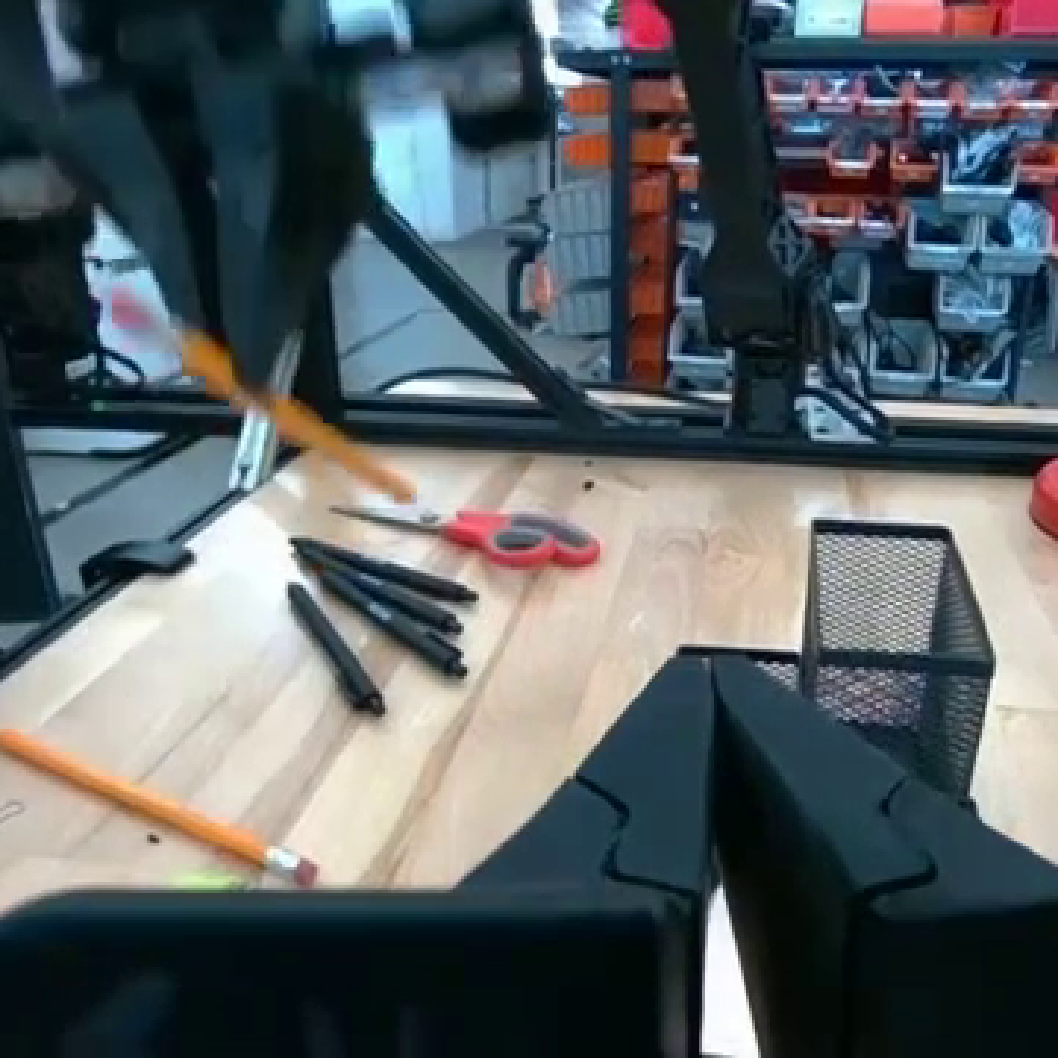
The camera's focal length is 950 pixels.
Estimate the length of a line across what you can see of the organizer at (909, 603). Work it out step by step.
Physical size: about 5.6 cm
Edges: (804, 647), (994, 665)
Size in pixels = sqrt((994 - 804)^2 + (665 - 647)^2) = 191 px
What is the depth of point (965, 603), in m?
0.329
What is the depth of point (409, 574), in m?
0.544
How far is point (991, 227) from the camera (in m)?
2.062
